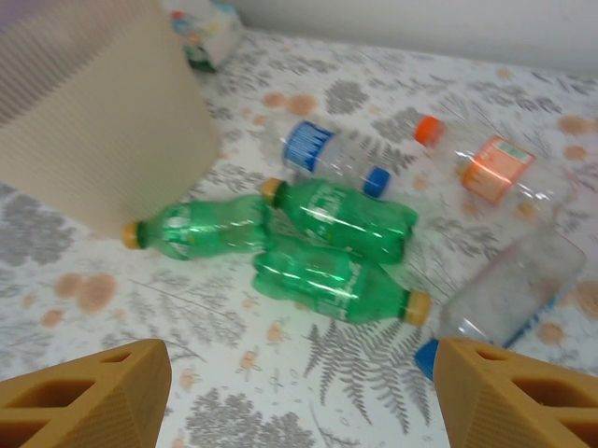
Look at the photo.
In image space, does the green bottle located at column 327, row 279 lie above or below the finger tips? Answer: above
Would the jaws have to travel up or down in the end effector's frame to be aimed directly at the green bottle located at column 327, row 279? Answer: down
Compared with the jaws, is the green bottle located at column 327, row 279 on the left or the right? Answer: right
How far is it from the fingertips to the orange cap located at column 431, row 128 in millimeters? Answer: approx. 351 mm
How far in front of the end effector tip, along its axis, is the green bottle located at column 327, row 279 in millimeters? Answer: approx. 194 mm
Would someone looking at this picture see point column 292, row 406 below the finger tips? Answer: yes
